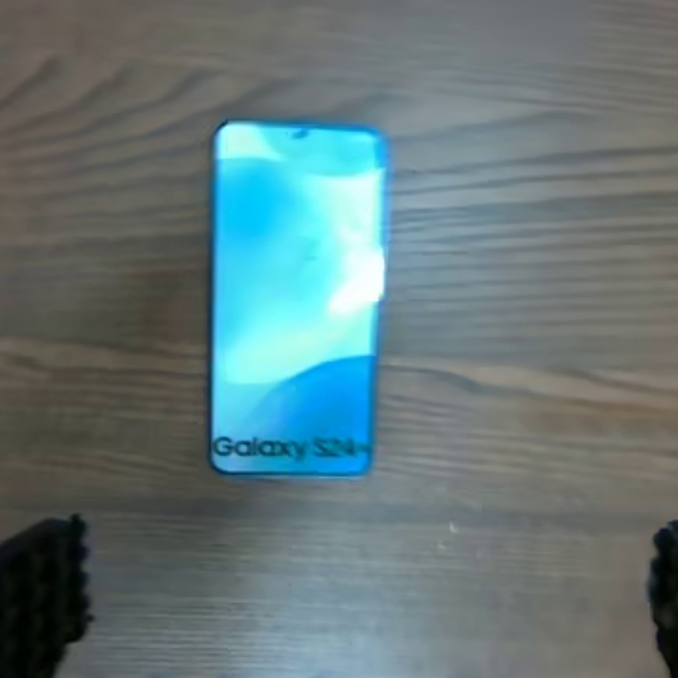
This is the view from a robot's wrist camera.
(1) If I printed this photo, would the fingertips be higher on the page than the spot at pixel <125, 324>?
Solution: no
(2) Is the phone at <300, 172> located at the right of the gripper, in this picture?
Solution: no
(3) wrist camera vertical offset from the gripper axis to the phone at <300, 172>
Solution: up: 2.1 cm
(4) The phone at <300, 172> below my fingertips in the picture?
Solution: no
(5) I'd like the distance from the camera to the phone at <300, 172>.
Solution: approximately 26.4 cm
